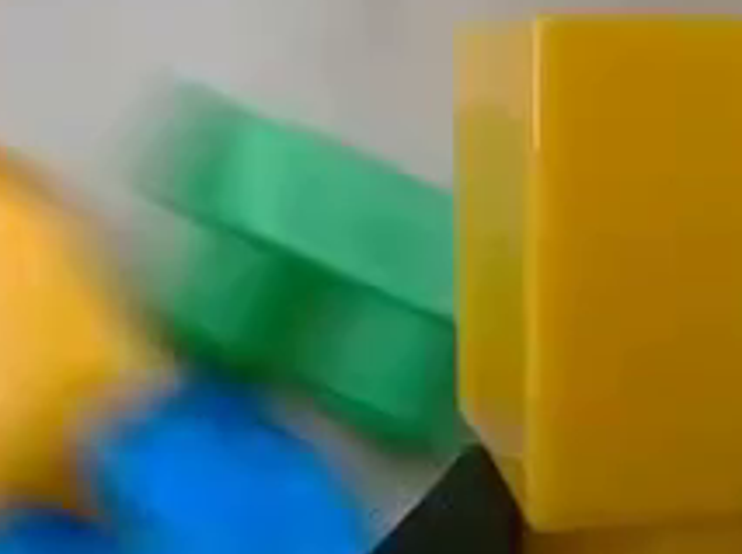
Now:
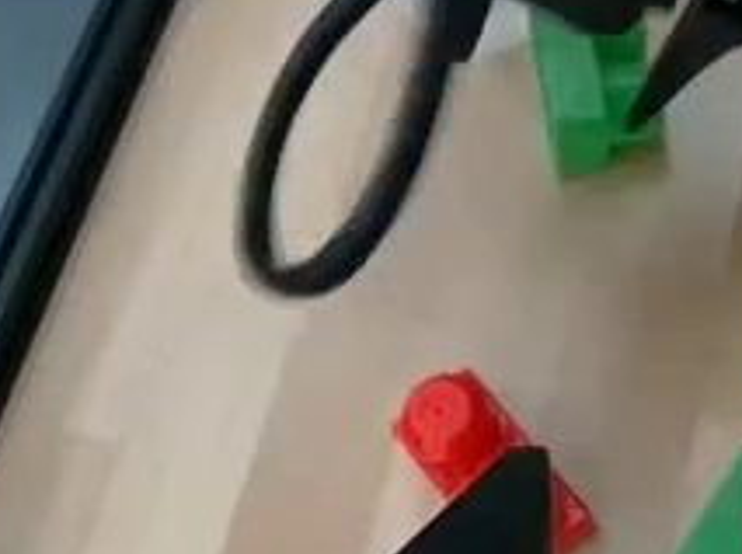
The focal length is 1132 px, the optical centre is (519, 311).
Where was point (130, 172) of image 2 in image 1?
out of view
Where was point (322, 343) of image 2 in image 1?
out of view
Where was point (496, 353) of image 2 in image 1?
out of view
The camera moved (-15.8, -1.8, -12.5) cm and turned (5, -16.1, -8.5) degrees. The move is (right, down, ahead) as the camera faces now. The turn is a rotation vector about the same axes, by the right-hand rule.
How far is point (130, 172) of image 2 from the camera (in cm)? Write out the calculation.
Match in image 1: out of view, so can't triangulate
Depth by eye ≈ 43.4 cm
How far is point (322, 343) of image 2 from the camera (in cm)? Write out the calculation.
Match in image 1: out of view, so can't triangulate
Depth by eye ≈ 39.0 cm
